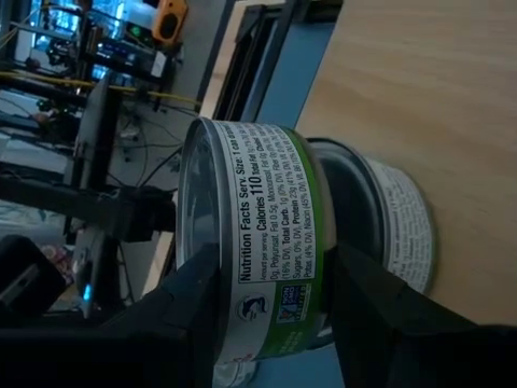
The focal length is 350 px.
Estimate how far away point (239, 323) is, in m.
0.094
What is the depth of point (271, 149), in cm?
10.4
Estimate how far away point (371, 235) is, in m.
0.121
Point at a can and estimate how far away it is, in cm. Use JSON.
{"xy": [254, 209], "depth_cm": 9.3}
